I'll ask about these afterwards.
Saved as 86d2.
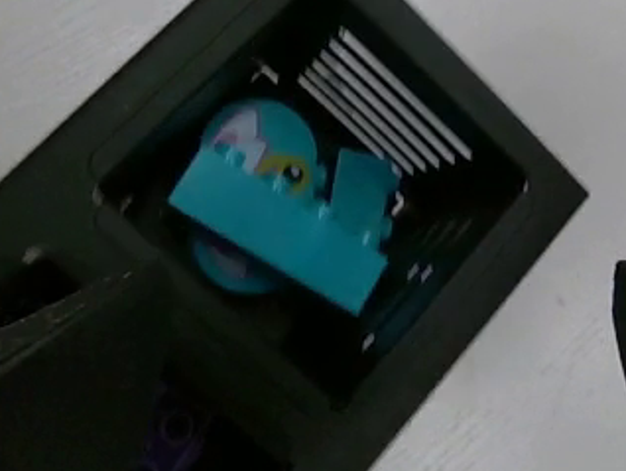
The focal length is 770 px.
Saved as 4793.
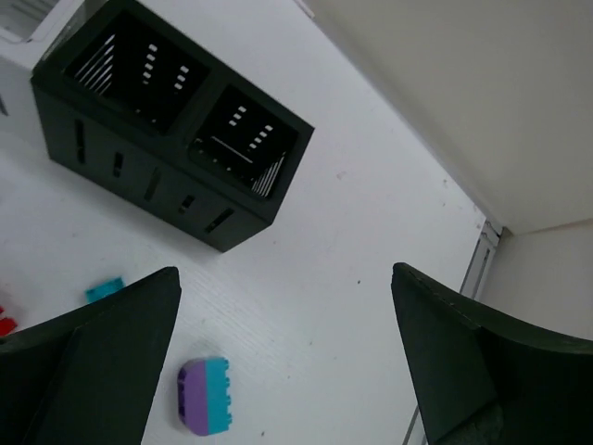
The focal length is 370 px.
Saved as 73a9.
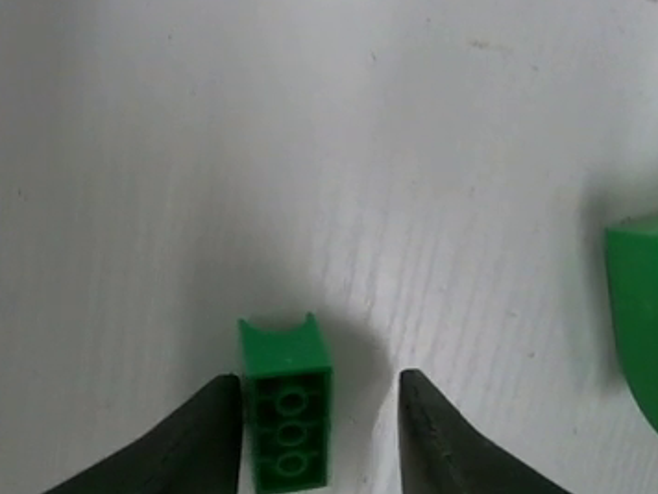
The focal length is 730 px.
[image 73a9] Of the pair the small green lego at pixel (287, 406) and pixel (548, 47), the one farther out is pixel (548, 47).
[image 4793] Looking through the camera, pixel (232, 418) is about 13.1 inches away.
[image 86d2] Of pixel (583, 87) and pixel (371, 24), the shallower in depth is pixel (371, 24).
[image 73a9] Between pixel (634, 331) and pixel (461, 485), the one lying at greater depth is pixel (634, 331).
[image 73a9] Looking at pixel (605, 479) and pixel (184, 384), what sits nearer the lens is pixel (184, 384).
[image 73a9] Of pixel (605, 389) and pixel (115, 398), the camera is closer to pixel (115, 398).
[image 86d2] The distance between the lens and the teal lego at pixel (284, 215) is 8.8 inches.
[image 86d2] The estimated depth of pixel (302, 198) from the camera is 10.2 inches.
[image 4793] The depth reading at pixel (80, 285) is 12.9 inches.
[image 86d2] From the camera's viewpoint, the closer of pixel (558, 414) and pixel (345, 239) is pixel (345, 239).
